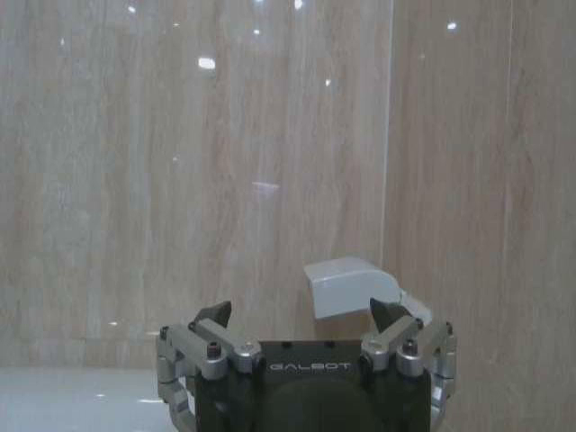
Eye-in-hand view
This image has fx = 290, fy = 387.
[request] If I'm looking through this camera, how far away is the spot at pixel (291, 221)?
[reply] 41.2 centimetres.
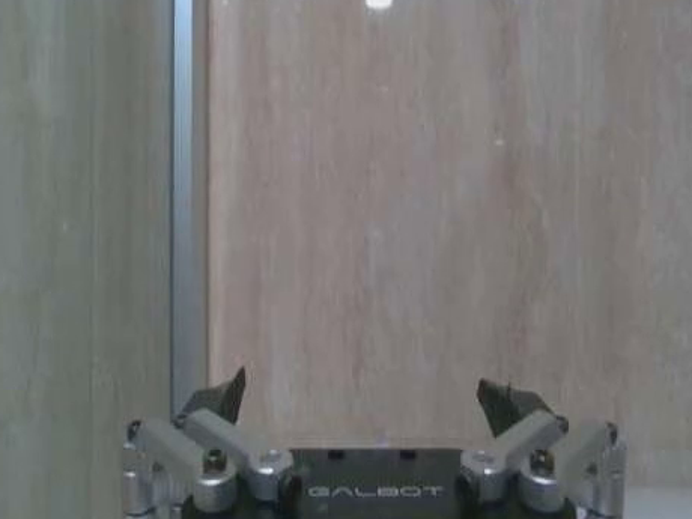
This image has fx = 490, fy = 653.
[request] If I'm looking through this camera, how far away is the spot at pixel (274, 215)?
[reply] 53.0 centimetres.
